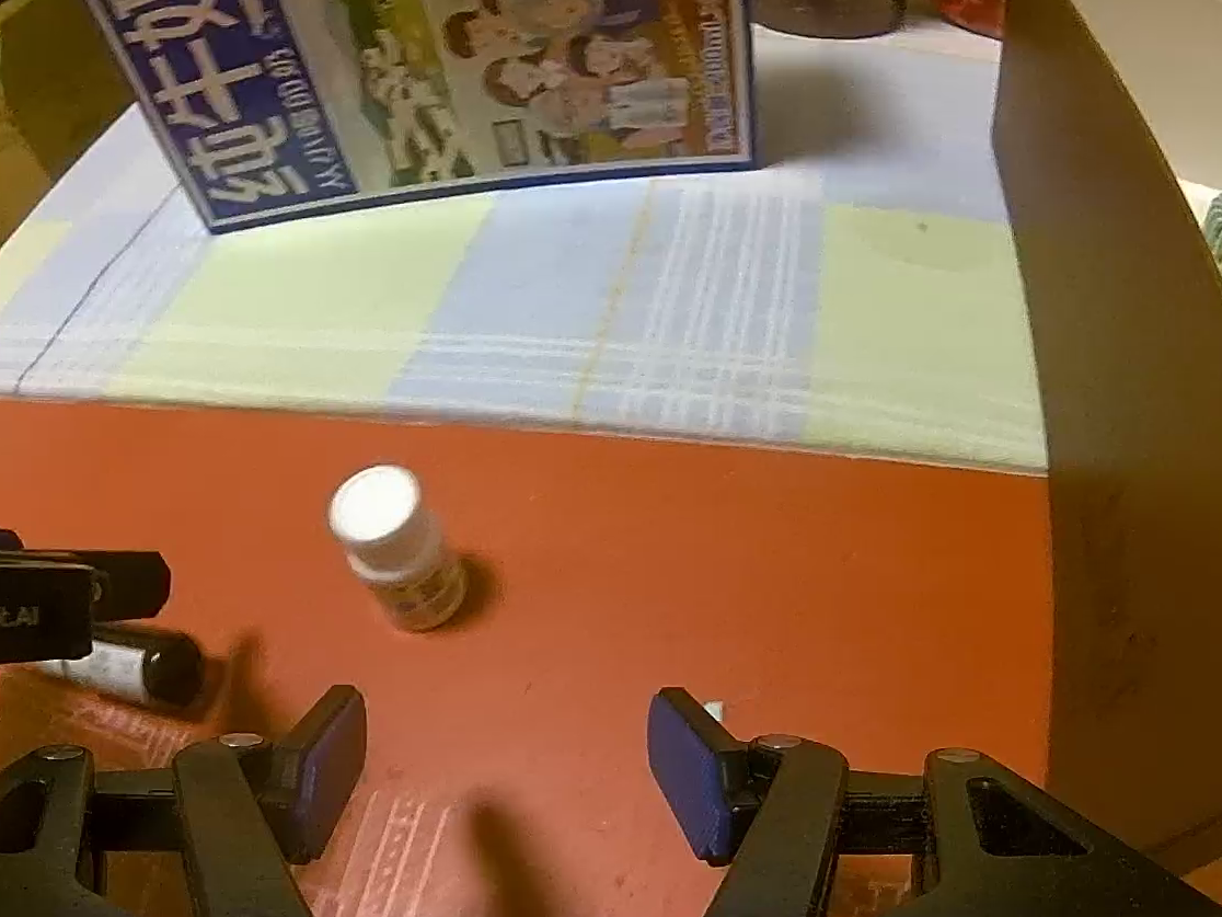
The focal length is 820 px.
[request] left or right: which way does the small white pill bottle go to reach the brown box at (1194,717)?
Options: left | right
[reply] right
[request] To reach the brown box at (1194,717), which is stationary, would the small white pill bottle move closer to the camera or farther from the camera?
Options: farther | closer
[reply] closer
[request] From this view, does the small white pill bottle appear narrower than 1 centimeter?
Options: No | Yes
[reply] No
